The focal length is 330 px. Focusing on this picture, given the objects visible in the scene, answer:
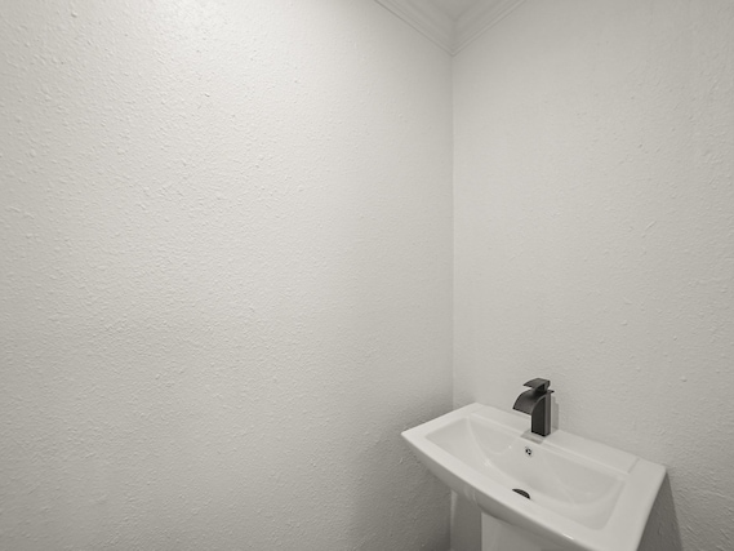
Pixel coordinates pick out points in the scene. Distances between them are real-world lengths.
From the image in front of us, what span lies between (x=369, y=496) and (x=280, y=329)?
2.11ft

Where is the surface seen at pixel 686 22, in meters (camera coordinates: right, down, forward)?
(0.76, -0.60, 0.77)

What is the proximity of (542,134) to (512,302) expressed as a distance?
0.55 metres

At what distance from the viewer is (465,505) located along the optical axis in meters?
1.25

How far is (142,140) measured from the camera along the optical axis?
73 cm

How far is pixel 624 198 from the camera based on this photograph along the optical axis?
86 centimetres

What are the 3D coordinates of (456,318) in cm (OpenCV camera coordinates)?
(36, 17, 131)

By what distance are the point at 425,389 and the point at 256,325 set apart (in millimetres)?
683

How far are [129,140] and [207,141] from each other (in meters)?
0.15

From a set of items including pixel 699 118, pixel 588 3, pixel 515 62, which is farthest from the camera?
pixel 515 62

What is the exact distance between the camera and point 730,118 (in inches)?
27.9

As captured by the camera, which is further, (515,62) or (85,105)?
(515,62)

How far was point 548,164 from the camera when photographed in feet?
3.34

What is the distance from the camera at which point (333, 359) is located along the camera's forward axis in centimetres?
101

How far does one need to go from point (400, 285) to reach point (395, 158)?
445mm

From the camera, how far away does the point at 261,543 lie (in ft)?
2.88

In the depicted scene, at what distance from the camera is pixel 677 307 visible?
0.78 meters

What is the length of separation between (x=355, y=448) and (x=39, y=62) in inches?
46.5

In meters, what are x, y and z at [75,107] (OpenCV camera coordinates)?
(-0.57, -0.33, 0.67)

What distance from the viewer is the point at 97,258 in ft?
2.28

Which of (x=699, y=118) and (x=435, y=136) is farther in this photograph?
(x=435, y=136)

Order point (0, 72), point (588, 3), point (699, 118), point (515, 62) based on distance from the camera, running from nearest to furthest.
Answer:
point (0, 72), point (699, 118), point (588, 3), point (515, 62)

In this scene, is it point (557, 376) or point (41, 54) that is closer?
point (41, 54)
